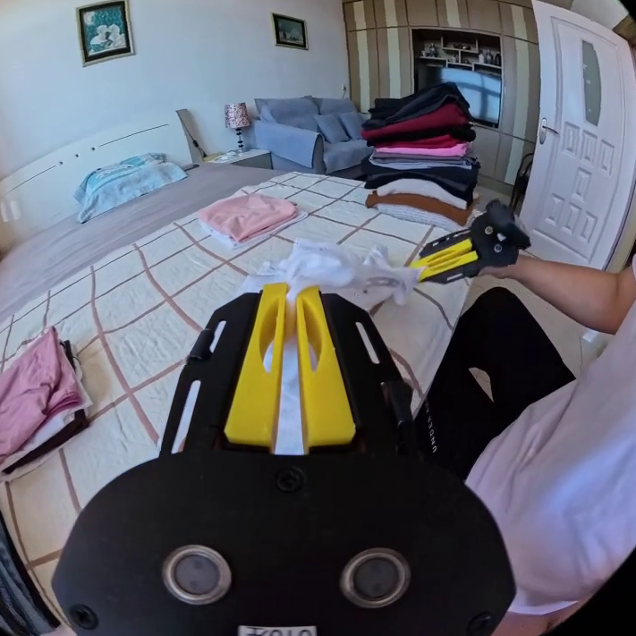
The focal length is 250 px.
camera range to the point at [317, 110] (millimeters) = 2796
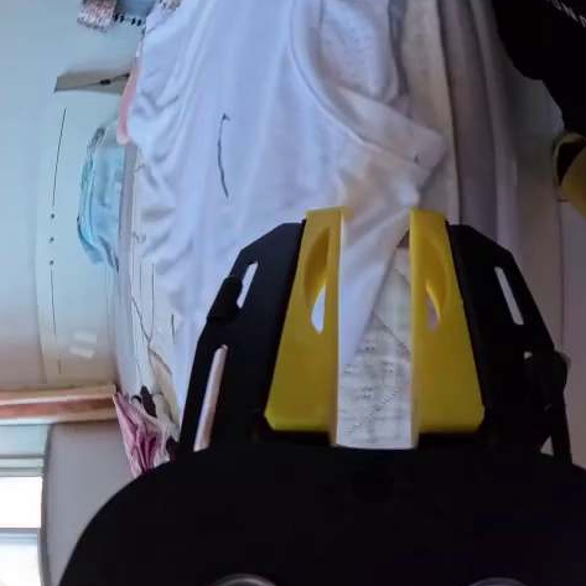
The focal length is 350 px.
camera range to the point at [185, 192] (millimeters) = 415
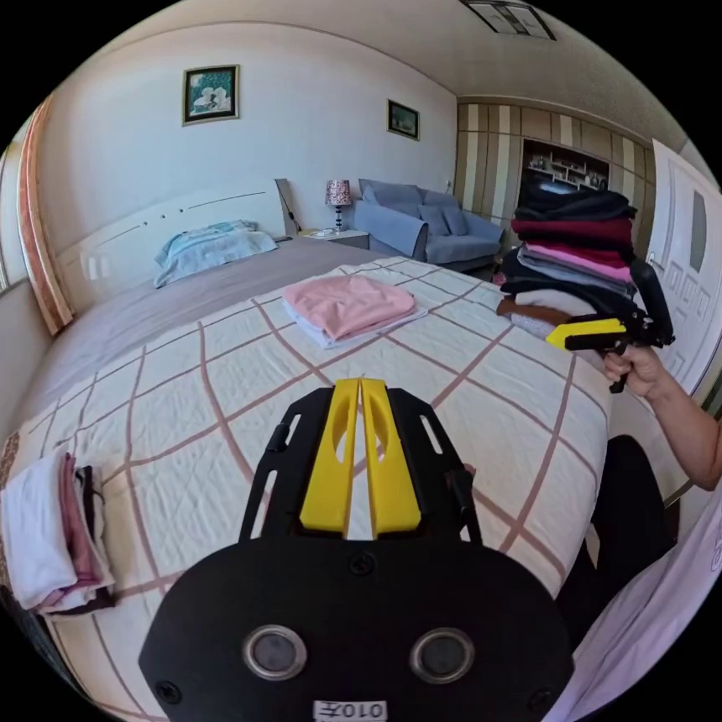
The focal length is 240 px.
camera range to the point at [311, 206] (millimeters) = 2306
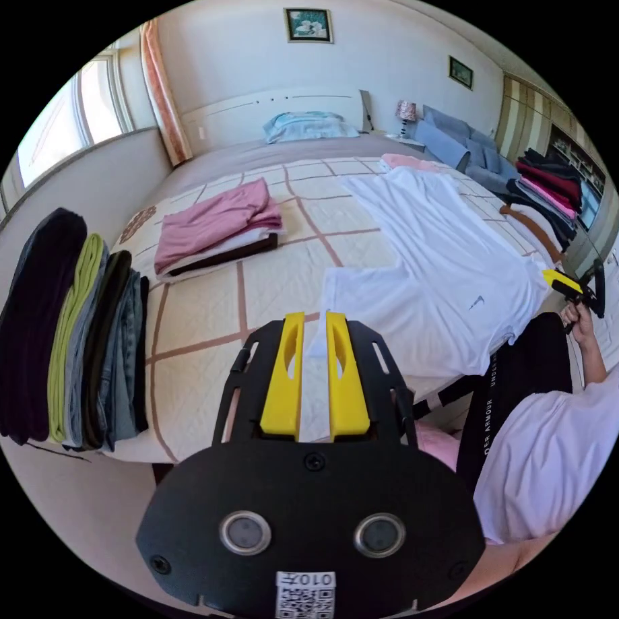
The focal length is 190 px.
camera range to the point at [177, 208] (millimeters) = 711
